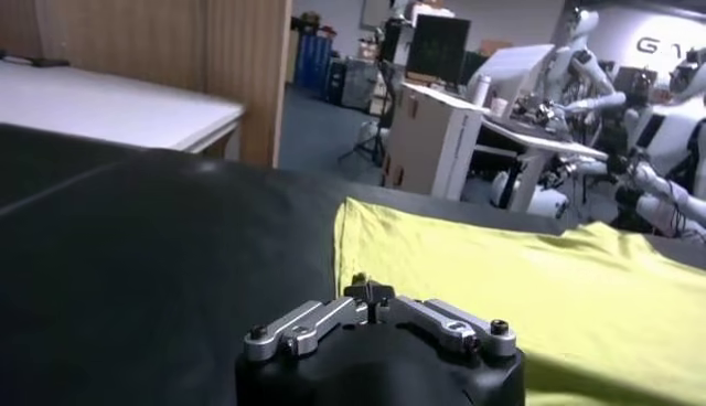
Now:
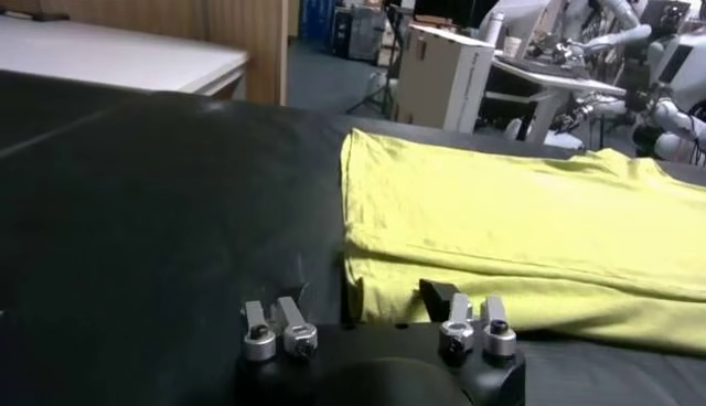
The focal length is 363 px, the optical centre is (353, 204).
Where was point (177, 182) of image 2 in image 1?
[161, 259]
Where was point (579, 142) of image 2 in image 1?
[564, 198]
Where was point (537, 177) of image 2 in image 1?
[530, 253]
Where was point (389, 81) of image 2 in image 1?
[381, 130]
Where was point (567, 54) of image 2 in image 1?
[550, 115]
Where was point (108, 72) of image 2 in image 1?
[102, 124]
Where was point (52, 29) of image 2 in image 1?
[51, 76]
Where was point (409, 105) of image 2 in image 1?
[401, 159]
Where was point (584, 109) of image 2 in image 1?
[567, 168]
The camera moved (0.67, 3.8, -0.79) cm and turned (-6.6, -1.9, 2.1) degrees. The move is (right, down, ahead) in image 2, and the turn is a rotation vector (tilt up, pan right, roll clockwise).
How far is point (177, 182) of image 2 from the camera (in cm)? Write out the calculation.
Same point in image 1: (161, 259)
Lens distortion: small
With the camera's turn undone = (161, 259) rotated by (6.6, 1.9, -2.1) degrees = (180, 223)
Shift in y = 223 - 182 = 41 px
Pixels from centre = 223 - 204 = 19 px
Depth = (focal length * move down - pixels from centre * move ahead) / shift = (363 * 3.8 - 19 * (-0.79)) / 41 = (1379.4 - (-15.01)) / 41 = 1394.41 / 41 = 34.0 cm
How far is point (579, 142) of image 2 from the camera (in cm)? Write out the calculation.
Same point in image 1: (564, 198)
Lens distortion: small
With the camera's turn undone = (564, 198) rotated by (6.6, 1.9, -2.1) degrees = (581, 147)
Shift in y = 147 - 142 = 5 px, too small to triangulate
Depth ≈ 273.8 cm
